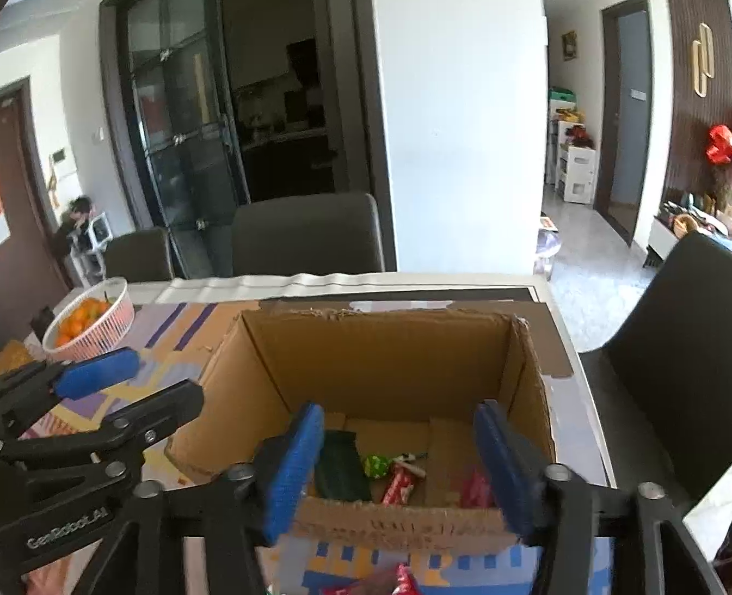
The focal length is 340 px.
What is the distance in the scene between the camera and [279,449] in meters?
0.09

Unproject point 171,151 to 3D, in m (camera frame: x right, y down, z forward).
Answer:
(-1.081, -0.806, 1.496)

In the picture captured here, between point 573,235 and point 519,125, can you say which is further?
point 573,235

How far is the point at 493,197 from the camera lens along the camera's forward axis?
1.19 m

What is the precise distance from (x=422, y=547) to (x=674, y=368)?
57.5 cm

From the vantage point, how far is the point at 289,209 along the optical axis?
0.73 meters

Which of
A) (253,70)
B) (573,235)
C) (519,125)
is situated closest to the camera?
(519,125)

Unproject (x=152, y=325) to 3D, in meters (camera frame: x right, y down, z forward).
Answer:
(-0.437, 0.050, 0.582)

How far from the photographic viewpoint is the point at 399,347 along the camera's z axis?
26.5 cm

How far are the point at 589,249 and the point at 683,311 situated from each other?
6.678 ft

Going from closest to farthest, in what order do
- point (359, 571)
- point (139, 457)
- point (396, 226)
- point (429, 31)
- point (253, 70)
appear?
1. point (139, 457)
2. point (359, 571)
3. point (429, 31)
4. point (396, 226)
5. point (253, 70)

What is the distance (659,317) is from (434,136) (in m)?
0.95

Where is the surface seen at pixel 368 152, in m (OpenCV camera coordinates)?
(-0.001, -0.586, 1.267)

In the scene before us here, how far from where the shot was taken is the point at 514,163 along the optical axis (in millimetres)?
1092

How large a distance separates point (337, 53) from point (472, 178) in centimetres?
79.2

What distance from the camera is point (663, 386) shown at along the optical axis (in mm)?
433

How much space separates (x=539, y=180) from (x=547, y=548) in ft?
4.34

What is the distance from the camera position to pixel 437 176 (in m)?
1.19

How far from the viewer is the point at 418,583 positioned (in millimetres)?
196

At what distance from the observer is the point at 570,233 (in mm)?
2310

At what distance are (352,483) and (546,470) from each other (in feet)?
0.81

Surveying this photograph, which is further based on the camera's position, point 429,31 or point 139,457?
point 429,31

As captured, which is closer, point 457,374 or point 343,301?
point 457,374
